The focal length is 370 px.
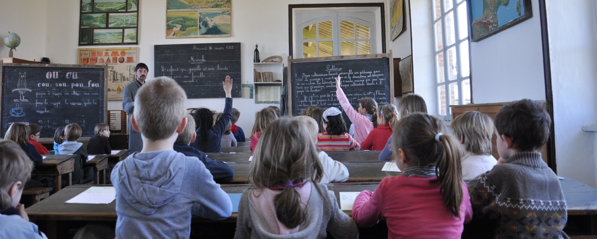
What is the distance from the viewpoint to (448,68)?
4.39 m

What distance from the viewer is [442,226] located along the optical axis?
1033 mm

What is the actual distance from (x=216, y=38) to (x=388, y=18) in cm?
288

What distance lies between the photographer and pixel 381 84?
446 cm

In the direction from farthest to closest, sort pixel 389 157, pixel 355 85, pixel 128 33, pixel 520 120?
pixel 128 33, pixel 355 85, pixel 389 157, pixel 520 120

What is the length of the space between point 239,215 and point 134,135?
10.4ft

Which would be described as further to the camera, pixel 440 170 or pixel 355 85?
pixel 355 85

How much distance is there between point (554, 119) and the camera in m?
2.47

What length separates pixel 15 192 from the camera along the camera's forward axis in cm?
102

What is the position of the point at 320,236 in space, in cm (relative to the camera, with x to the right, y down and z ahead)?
(6, 34, 108)

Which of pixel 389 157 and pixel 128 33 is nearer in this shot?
pixel 389 157

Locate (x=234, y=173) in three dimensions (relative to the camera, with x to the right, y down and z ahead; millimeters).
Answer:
(-284, 237, 1642)

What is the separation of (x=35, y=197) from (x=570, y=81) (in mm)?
3692

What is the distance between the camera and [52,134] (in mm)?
4617

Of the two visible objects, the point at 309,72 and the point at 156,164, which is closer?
the point at 156,164

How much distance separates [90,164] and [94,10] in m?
4.20

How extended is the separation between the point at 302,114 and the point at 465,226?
2276 mm

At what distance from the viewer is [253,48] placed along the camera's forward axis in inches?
246

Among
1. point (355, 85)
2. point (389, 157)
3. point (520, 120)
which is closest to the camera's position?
point (520, 120)

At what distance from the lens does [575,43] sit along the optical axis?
98.6 inches

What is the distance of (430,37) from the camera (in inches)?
194

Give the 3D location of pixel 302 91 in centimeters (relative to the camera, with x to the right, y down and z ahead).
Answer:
(5, -35, 466)

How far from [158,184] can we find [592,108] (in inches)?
109
